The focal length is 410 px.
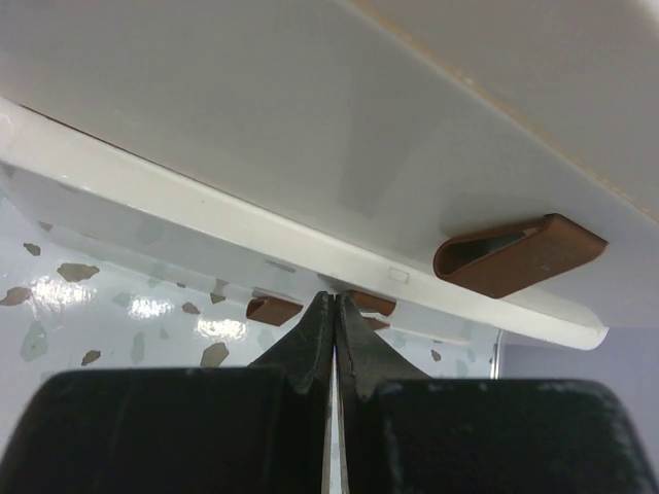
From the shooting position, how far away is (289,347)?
3.65 inches

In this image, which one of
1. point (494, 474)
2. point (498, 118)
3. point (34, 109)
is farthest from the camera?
point (34, 109)

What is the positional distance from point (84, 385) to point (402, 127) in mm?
57

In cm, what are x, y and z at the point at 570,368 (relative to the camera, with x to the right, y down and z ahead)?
(21.3, 10.5, 36.6)

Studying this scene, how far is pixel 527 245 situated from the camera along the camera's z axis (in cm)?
8.9

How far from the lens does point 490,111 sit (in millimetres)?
60

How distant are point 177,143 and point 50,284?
0.580 feet

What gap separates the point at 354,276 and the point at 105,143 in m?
0.077

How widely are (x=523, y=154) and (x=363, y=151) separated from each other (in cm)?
2.8

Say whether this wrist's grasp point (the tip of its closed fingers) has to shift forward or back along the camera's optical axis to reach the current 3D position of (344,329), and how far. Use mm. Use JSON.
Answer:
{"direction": "back", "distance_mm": 44}

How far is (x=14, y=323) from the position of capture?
0.672 ft

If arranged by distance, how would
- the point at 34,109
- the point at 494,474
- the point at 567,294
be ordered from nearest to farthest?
the point at 494,474
the point at 34,109
the point at 567,294

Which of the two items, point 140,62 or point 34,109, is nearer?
point 140,62

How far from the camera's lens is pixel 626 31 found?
45 millimetres

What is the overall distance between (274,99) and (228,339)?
214 mm

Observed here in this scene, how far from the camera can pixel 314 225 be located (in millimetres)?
117

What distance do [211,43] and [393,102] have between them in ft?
0.094

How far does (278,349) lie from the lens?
0.093m

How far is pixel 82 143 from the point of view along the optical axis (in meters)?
0.096

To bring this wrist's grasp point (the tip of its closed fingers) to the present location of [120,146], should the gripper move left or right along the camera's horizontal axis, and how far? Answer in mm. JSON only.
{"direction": "left", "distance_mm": 51}

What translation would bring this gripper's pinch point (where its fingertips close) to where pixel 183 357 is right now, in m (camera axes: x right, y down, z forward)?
(-0.091, 0.045, 0.093)

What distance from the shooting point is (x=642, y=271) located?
0.338ft

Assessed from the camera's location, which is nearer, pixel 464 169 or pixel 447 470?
pixel 447 470

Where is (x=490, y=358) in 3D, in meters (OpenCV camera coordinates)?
(0.142, 0.098, 0.375)

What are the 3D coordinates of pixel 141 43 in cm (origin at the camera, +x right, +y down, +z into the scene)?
(-3.1, -3.3, 6.3)

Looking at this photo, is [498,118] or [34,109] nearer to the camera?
[498,118]

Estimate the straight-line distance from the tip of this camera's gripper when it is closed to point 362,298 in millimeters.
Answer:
13
